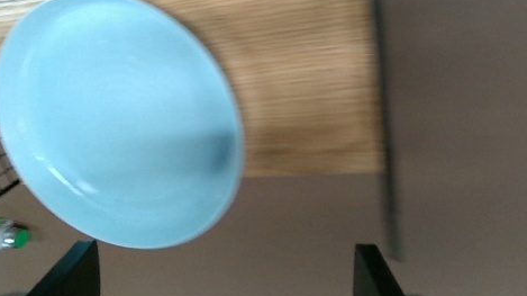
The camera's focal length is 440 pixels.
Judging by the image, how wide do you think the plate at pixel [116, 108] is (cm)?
Roughly 19.0 cm
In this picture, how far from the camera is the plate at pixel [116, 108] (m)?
Roughly 0.314 m
